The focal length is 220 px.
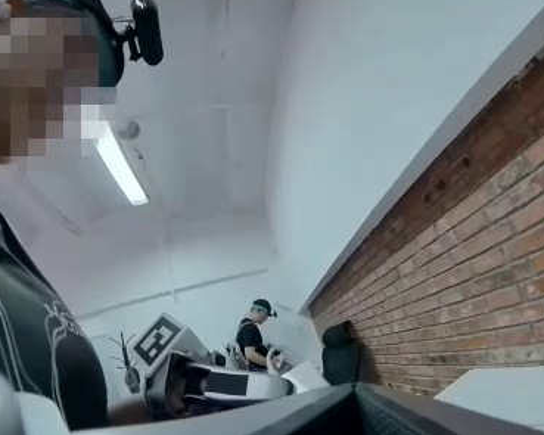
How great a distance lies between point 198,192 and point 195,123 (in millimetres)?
1020

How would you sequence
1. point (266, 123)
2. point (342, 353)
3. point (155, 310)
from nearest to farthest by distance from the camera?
point (342, 353)
point (266, 123)
point (155, 310)

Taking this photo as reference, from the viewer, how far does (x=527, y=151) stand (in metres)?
0.311

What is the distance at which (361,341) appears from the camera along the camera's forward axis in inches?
50.48

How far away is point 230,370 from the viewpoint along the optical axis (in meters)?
0.185

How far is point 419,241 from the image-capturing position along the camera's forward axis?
0.711 m

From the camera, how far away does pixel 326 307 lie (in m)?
1.929

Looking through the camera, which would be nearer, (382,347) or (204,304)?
(382,347)

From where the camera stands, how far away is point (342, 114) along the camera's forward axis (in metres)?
0.944

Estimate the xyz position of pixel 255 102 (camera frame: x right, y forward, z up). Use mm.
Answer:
(-195, 2177, 1085)

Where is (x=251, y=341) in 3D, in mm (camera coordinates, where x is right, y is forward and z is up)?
(-272, 2080, -1212)

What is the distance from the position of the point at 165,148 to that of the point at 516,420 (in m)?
3.005

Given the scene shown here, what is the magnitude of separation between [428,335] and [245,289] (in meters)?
2.471

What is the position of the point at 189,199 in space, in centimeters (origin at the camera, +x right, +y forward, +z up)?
(-110.9, 318.2, 25.6)

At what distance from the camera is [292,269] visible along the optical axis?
2.323 m

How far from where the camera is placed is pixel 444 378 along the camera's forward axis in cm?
54.3

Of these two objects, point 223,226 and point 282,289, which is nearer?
point 282,289

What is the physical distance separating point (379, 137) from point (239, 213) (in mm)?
2920

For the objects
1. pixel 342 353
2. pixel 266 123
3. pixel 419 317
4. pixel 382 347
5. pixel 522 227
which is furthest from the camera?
pixel 266 123

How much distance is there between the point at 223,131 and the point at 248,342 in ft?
6.979

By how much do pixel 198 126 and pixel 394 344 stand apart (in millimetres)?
2491

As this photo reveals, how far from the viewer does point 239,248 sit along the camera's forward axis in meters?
3.186

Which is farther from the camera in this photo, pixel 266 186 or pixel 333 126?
pixel 266 186
